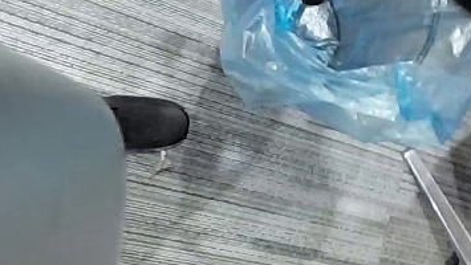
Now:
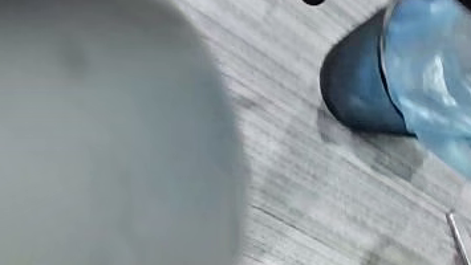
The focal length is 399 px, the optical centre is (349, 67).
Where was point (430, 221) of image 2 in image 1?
[384, 164]
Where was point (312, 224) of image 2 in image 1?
[249, 195]
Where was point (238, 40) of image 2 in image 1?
[110, 14]
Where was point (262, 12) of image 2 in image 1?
out of view
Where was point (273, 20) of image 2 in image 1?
out of view
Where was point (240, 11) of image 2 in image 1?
out of view
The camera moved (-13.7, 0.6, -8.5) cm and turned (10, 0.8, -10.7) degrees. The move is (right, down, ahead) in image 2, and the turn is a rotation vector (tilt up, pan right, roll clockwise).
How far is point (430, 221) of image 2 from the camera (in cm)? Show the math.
In image 1: (384, 164)
Lens distortion: small
Without the rotation = (384, 164) rotated by (-10, -0.8, 10.7) degrees = (354, 246)
Disparity in x = 354 - 430 = -76 px
Pixels from centre = 354 - 349 = 5 px
Depth = (focal length * move right - pixels from centre * move ahead) / disparity = (399 * (-13.7) - 5 * (-8.5)) / (-76) = (-5466.3 - (-42.5)) / (-76) = -5423.8 / (-76) = 71.4 cm
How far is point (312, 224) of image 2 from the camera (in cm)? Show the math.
In image 1: (249, 195)
Lens distortion: small
Without the rotation = (249, 195) rotated by (-10, -0.8, 10.7) degrees = (205, 254)
Disparity in x = 205 - 312 = -107 px
Pixels from centre = 205 - 349 = -144 px
Depth = (focal length * move right - pixels from centre * move ahead) / disparity = (399 * (-13.7) - (-144) * (-8.5)) / (-107) = (-5466.3 - 1224) / (-107) = -6690.3 / (-107) = 62.5 cm
